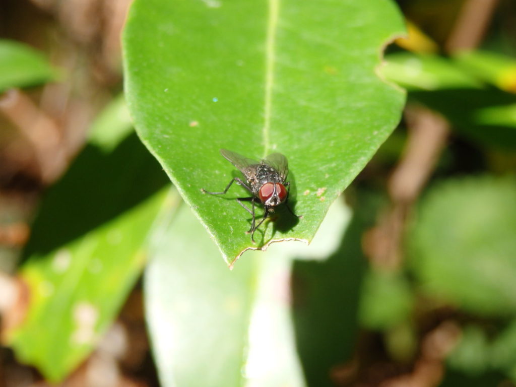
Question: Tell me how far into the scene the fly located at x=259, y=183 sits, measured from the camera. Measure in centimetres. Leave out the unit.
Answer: 7.1

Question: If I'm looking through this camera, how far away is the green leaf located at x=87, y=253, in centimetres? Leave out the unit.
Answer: 8.5

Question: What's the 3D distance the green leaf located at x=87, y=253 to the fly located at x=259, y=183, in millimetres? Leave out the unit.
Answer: 24

